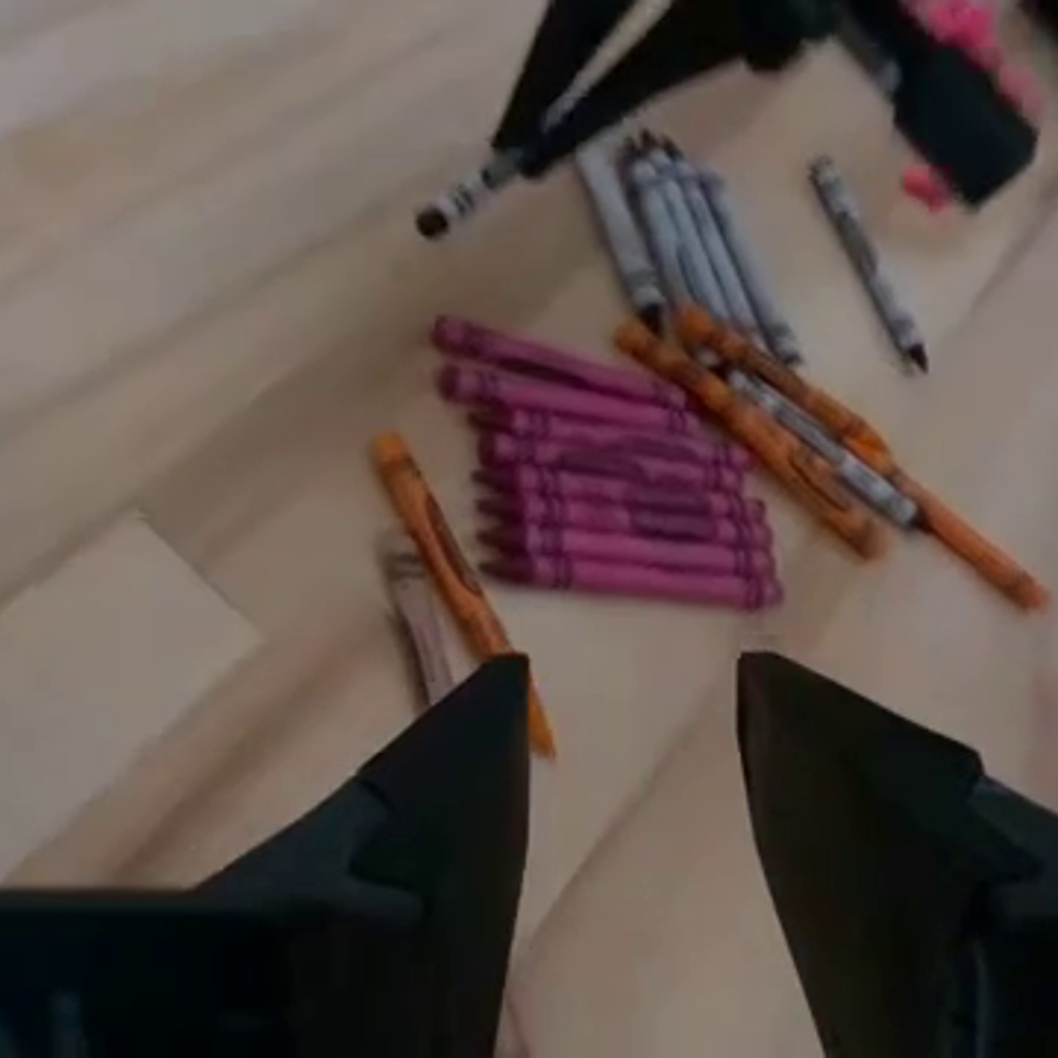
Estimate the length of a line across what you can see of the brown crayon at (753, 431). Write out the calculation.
Actual size ≈ 10.8 cm
Edges: (628, 323), (882, 542)
Size in pixels = sqrt((882 - 628)^2 + (542 - 323)^2) = 335 px
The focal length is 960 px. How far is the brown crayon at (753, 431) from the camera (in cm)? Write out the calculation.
Distance = focal length * actual size / size in pixels = 960 * 10.8 / 335 = 30.9 cm
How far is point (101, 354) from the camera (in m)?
0.23
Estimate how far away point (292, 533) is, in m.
0.23
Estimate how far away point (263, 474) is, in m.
0.23
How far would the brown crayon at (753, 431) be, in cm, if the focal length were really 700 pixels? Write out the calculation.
Distance = focal length * actual size / size in pixels = 700 * 10.8 / 335 = 22.6 cm
